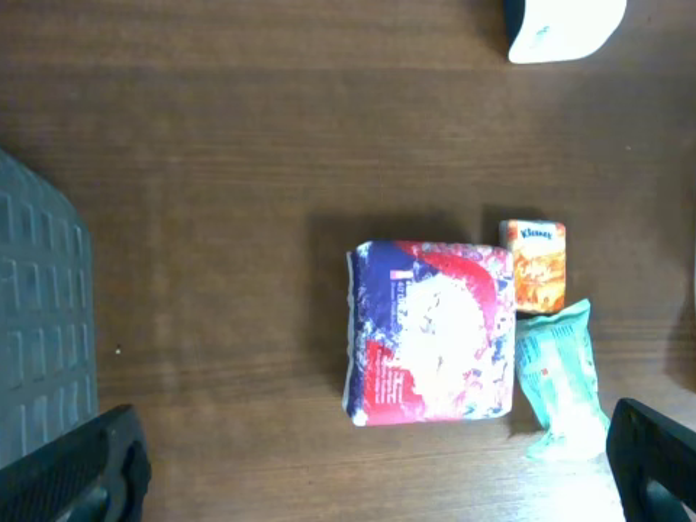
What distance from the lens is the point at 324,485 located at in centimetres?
38.3

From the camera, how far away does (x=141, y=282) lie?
38.6cm

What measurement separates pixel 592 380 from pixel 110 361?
0.380 metres

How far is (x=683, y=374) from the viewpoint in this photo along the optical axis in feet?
1.350

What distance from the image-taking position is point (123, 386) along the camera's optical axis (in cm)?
37.9

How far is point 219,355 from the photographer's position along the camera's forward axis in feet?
1.265

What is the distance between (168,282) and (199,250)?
0.035 meters

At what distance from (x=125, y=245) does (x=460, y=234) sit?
27.6cm

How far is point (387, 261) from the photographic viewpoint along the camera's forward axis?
1.134 feet

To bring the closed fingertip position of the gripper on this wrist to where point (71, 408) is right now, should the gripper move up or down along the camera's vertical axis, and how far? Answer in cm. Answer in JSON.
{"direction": "down", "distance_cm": 6.4}

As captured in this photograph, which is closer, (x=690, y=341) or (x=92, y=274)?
(x=92, y=274)

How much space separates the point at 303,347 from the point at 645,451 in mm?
328

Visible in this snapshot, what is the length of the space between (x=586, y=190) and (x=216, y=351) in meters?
0.354

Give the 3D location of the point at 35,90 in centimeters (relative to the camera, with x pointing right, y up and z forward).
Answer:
(-25.0, 13.7, 39.2)

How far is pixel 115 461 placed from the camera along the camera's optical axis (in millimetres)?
90

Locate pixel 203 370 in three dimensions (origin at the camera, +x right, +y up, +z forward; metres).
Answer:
(-0.115, -0.087, 0.384)

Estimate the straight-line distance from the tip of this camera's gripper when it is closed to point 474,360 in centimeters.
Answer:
26.3

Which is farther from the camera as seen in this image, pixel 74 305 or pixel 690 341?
pixel 690 341

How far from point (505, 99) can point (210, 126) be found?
26.0 centimetres

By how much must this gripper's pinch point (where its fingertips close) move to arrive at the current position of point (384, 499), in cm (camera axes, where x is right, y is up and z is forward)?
(2.5, -16.3, 29.0)

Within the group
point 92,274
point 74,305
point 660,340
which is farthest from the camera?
point 660,340

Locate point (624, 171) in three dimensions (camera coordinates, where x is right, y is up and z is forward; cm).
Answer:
(25.9, 8.4, 42.2)

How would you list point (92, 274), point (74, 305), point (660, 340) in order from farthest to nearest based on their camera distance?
point (660, 340)
point (92, 274)
point (74, 305)

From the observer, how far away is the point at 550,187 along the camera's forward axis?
1.364 feet

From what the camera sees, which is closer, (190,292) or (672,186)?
(190,292)

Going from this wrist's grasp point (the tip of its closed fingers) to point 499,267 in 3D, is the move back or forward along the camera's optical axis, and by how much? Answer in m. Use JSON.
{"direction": "forward", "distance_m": 0.255}

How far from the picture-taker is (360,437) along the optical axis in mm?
388
